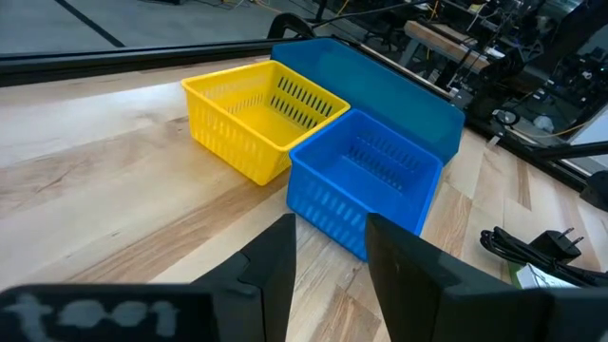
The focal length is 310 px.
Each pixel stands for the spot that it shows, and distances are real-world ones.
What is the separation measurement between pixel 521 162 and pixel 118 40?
2555mm

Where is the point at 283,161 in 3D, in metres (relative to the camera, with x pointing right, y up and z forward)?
(-0.019, 0.011, 0.263)

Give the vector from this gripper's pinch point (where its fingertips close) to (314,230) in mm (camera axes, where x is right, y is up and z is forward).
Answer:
(-3, -29, 155)

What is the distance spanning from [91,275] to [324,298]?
14.6 centimetres

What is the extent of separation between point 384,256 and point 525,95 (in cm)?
66.0

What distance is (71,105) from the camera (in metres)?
0.269

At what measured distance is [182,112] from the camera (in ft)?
1.054

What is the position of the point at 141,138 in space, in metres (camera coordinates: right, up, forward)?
(-0.147, 0.032, 0.272)

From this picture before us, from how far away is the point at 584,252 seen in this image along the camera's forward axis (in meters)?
0.412

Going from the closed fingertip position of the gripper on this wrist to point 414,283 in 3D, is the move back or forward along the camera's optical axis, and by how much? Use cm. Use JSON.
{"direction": "back", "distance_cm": 4.0}

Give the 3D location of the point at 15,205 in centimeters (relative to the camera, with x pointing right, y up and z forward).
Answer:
(-18.0, -1.9, 18.8)

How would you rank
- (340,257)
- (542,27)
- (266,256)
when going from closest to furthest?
1. (266,256)
2. (340,257)
3. (542,27)

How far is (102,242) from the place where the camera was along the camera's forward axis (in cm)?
19.0

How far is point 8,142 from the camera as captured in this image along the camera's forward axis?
0.220m

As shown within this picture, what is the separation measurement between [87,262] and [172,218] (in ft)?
0.187

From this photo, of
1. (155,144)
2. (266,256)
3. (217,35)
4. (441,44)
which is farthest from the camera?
(217,35)

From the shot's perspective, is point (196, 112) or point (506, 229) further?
point (506, 229)

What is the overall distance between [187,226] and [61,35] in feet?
8.117

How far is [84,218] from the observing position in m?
0.198

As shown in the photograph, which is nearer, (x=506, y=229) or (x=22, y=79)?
(x=22, y=79)

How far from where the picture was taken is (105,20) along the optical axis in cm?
236.1

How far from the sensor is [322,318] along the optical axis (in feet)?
0.672

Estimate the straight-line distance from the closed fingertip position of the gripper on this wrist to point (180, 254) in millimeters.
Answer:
137

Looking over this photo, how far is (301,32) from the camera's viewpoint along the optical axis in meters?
0.641

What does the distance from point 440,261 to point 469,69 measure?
2.079m

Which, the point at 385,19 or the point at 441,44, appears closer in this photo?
the point at 441,44

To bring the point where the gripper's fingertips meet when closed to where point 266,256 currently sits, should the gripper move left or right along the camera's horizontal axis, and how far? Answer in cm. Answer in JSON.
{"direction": "left", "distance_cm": 2.0}
